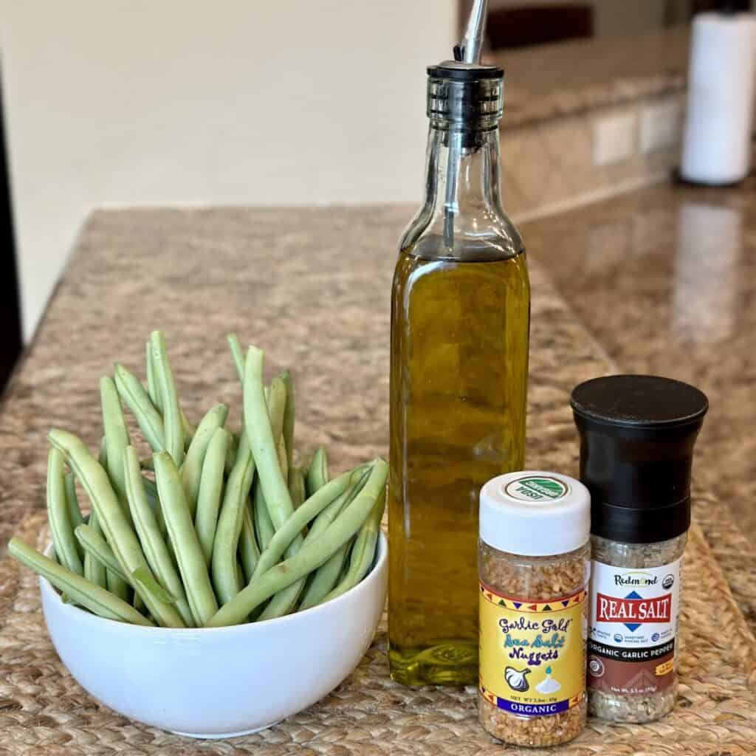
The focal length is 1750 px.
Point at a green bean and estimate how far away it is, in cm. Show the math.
Location: (280, 453)
Endpoints: (257, 349), (289, 610)
Apparent span = √((289 − 257)² + (610 − 349)²) = 263 px
Real span ≈ 11.1 cm
Distance from the camera = focal length × real span ÷ apparent span = 1750 × 11.1 ÷ 263 = 73.9 cm
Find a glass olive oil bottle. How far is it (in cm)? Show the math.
Location: (452, 379)
Endpoints: (430, 683), (475, 66)
Apparent span = √((475 − 430)² + (683 − 66)²) = 619 px
Real span ≈ 25.7 cm
Distance from the camera = focal length × real span ÷ apparent span = 1750 × 25.7 ÷ 619 = 72.7 cm
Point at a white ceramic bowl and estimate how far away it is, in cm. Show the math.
Location: (218, 660)
Endpoints: (72, 672), (369, 644)
Apparent span = √((369 − 72)² + (672 − 644)²) = 298 px
Real span ≈ 11.7 cm
Distance from the camera = focal length × real span ÷ apparent span = 1750 × 11.7 ÷ 298 = 68.7 cm
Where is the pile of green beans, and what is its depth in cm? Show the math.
Location: (201, 506)
Endpoints: (48, 500), (380, 515)
Apparent span = √((380 − 48)² + (515 − 500)²) = 332 px
Real span ≈ 13.8 cm
Distance from the camera = focal length × real span ÷ apparent span = 1750 × 13.8 ÷ 332 = 72.7 cm
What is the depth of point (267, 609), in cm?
70.8
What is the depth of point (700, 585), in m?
0.847
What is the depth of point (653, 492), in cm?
69.9
